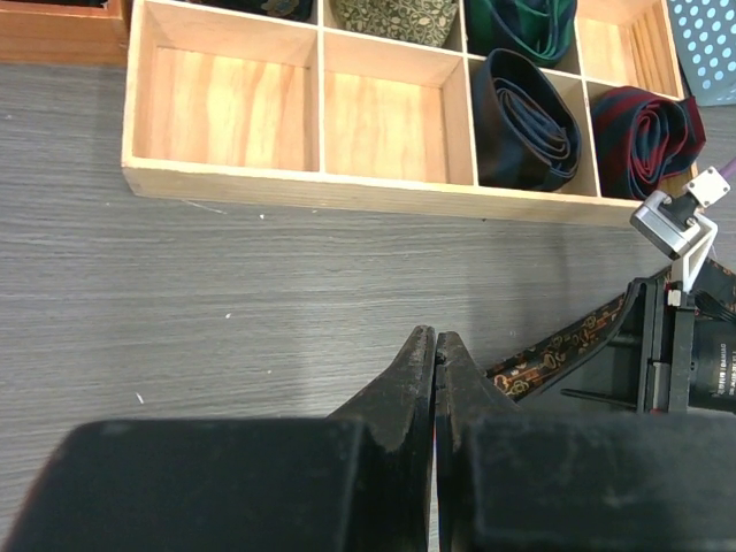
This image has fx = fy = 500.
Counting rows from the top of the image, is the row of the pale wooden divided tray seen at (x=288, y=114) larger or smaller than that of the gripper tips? Smaller
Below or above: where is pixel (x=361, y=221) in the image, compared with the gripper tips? Above
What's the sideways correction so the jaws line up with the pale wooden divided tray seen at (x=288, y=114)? Left: 0.110 meters
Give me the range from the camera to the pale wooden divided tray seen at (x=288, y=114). 0.363 meters
